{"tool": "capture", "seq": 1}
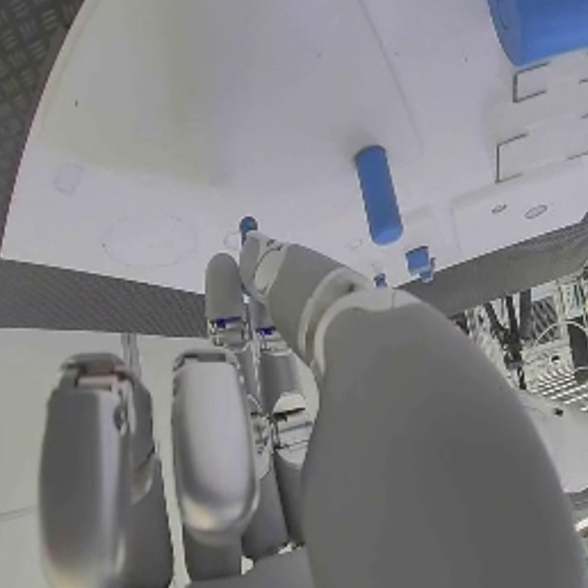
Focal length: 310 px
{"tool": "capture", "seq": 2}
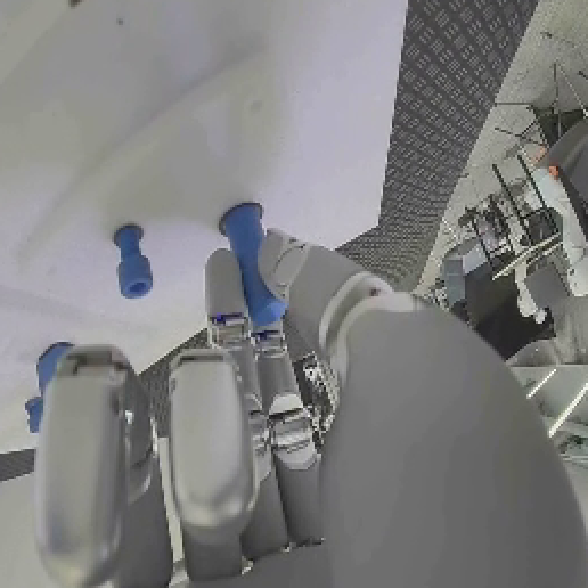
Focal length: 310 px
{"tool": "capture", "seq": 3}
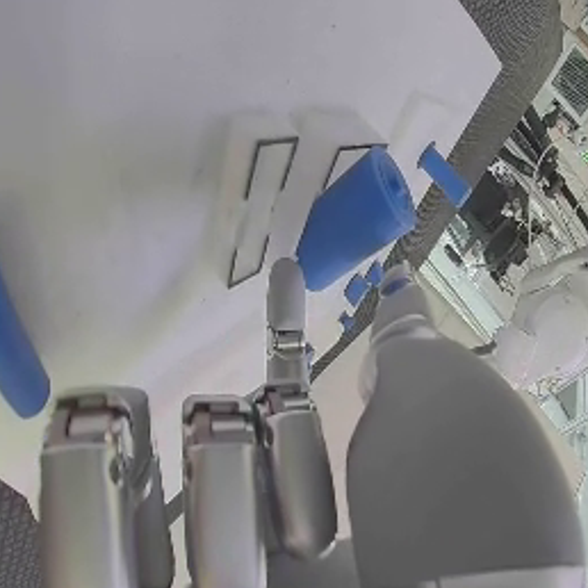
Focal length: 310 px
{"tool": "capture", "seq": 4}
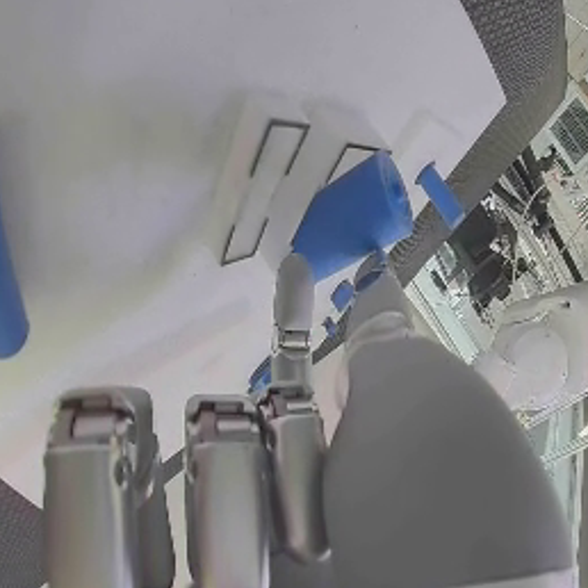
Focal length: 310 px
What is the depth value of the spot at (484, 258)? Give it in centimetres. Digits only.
143.8
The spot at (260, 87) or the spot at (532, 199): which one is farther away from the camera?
spot at (532, 199)
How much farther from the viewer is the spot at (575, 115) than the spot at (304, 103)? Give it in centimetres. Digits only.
143.3
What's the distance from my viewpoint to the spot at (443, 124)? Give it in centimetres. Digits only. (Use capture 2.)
15.4
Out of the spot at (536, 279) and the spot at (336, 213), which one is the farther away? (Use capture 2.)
spot at (536, 279)
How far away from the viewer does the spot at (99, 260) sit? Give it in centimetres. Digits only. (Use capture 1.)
20.7
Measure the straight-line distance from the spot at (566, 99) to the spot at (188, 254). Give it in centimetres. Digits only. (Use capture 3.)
270.9
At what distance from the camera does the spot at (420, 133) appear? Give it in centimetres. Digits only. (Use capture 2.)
15.8
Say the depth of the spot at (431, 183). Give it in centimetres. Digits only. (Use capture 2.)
21.7
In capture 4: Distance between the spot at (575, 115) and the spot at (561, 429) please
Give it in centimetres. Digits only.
196.7
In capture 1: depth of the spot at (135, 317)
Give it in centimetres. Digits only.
32.5
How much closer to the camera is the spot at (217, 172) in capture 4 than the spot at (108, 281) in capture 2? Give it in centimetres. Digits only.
2.2
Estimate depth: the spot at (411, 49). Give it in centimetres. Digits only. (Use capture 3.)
12.8
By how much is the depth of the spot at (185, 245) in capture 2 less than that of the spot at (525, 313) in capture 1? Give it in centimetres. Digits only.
52.3
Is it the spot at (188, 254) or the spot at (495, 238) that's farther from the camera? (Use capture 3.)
spot at (495, 238)
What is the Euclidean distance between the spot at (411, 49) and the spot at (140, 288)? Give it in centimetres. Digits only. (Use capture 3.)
14.6
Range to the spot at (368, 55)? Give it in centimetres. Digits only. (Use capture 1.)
11.3
